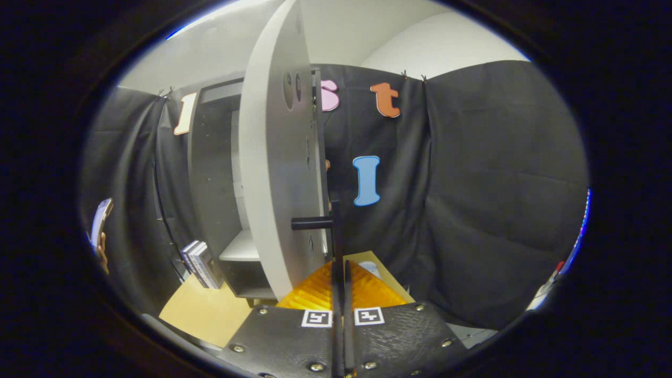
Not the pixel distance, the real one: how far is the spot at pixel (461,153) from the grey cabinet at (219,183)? About 43.0 in.
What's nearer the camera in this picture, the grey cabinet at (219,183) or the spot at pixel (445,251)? The grey cabinet at (219,183).
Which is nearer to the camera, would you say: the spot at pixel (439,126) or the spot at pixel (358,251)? The spot at pixel (439,126).
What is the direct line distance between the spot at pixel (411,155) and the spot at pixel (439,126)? About 11.0 in.
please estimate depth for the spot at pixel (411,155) About 36.1 in.
